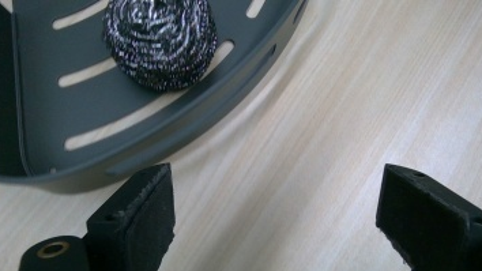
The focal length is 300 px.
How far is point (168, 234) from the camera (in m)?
0.096
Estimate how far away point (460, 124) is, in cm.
18.3
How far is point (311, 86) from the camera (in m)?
0.184
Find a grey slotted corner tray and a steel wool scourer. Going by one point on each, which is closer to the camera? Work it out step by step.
Grey slotted corner tray: at (36, 96), depth ≈ 17.6 cm
Steel wool scourer: at (161, 36), depth ≈ 14.3 cm
Depths: 14.3 < 17.6
Answer: steel wool scourer
